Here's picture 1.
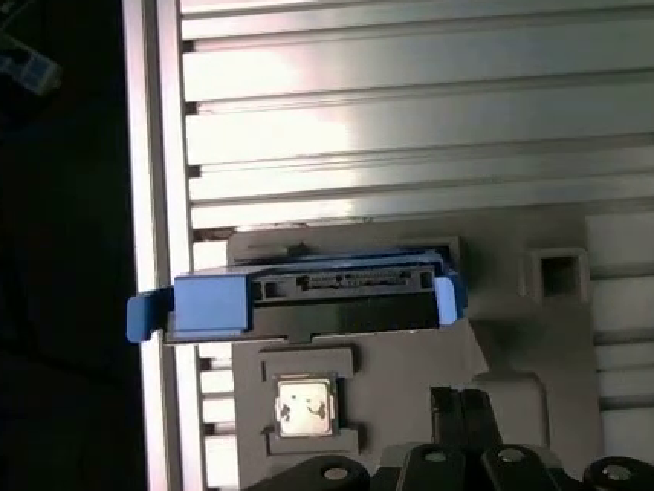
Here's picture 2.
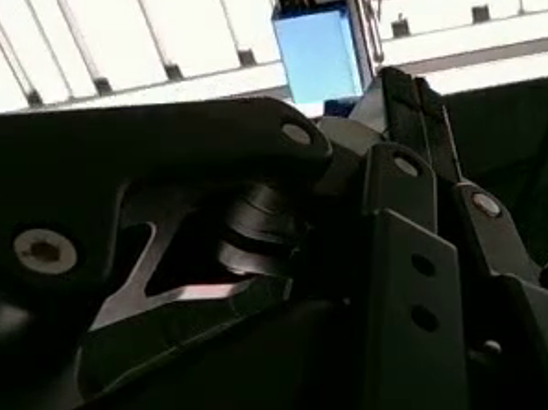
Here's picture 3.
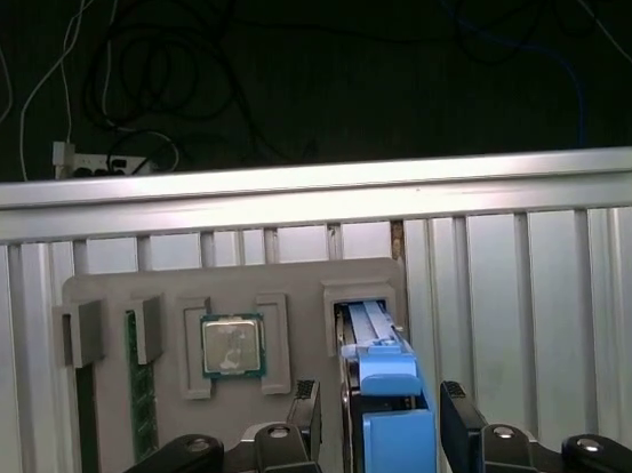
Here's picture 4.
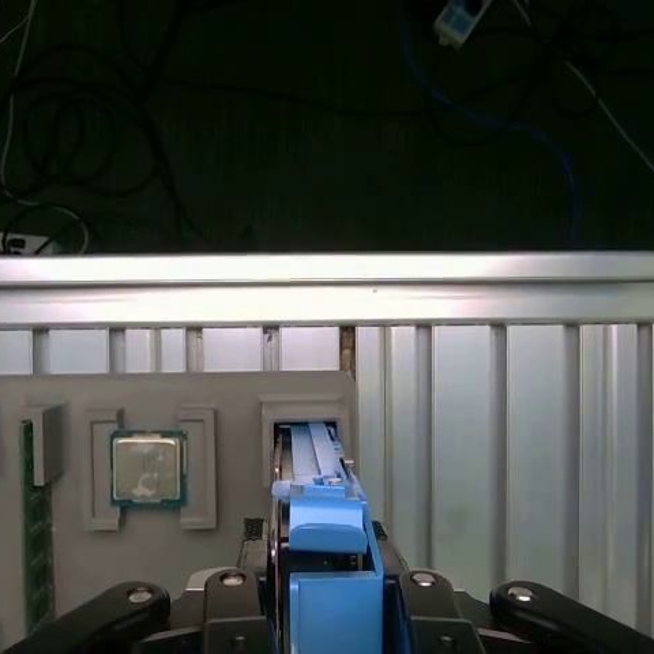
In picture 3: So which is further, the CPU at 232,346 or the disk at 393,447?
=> CPU
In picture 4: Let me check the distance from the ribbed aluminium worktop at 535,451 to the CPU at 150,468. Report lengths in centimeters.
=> 20.0
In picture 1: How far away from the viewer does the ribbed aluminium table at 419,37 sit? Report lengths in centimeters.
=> 37.6
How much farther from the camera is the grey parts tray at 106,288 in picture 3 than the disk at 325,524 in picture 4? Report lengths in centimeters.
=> 14.4
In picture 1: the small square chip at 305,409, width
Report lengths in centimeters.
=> 3.7
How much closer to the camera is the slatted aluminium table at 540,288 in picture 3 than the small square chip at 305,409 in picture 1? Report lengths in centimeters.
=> 5.8
